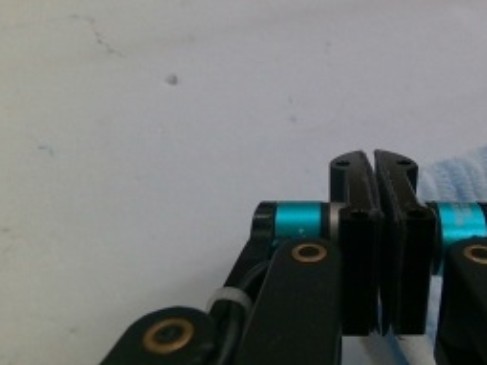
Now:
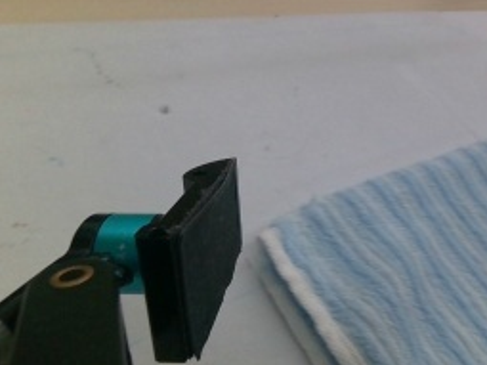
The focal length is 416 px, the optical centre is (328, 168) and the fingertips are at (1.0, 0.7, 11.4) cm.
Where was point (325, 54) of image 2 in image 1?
[362, 0]
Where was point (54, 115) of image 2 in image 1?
[47, 95]
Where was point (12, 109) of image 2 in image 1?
[0, 92]
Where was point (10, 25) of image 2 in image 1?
out of view
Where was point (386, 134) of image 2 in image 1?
[440, 93]
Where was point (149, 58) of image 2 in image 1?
[157, 20]
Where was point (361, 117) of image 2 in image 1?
[408, 73]
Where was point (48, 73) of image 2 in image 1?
[42, 47]
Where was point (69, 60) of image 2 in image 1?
[67, 29]
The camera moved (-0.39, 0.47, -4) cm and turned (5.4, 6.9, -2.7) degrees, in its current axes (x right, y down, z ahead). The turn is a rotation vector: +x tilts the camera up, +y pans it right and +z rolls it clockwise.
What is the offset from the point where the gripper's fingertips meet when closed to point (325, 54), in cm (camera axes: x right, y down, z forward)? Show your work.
Match in image 1: (362, 0)
Lens distortion: small
Without the rotation = (362, 0) rotated by (-5.4, -6.9, 2.7) degrees = (318, 45)
Shift in y = 45 - 54 = -9 px, too small to triangulate
Depth ≈ 31.2 cm
Right of the camera = (x - centre x) * depth / focal length = (325 - 328) * 31.2 / 416 = -0.2 cm
Down from the camera = (y - centre y) * depth / focal length = (54 - 168) * 31.2 / 416 = -8.5 cm
Offset = (right, down, depth) - fingertips = (-0.2, -8.5, 31.2) - (1.0, 0.7, 11.4) = (-1.2, -9.2, 19.8) cm
Between the fingers? no
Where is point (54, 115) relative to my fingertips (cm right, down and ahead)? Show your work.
Match in image 1: (47, 95)
Lens distortion: small
Without the rotation = (47, 95) rotated by (-5.4, -6.9, 2.7) degrees = (-25, 115)
Shift in x = -25 - 54 = -79 px
Pixels from centre = -25 - 328 = -353 px
Depth = (focal length * move right - pixels from centre * move ahead) / shift = (416 * (-0.39) - (-353) * (-4)) / (-79) = (-162.24 - 1412) / (-79) = -1574.24 / (-79) = 19.9 cm
Right of the camera ≈ -13.3 cm
Down from the camera ≈ -2.5 cm
Offset = (right, down, depth) - fingertips = (-13.3, -2.5, 19.9) - (1.0, 0.7, 11.4) = (-14.3, -3.2, 8.5) cm
Between the fingers? no
